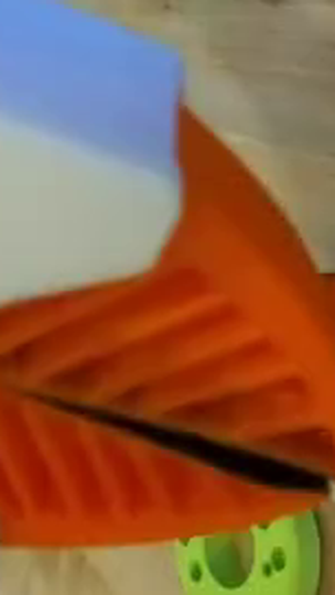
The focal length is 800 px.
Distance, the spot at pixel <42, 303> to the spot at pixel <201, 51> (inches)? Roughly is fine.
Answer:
16 inches.
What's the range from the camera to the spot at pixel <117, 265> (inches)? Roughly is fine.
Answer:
4 inches.
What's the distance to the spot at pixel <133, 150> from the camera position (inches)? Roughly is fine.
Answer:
4 inches.
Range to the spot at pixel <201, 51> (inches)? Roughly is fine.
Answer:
19 inches.
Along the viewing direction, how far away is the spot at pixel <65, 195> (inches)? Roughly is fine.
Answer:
4 inches.
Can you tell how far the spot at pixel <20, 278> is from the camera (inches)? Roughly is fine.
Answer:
4 inches.
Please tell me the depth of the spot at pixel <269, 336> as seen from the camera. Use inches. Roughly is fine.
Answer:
5 inches.
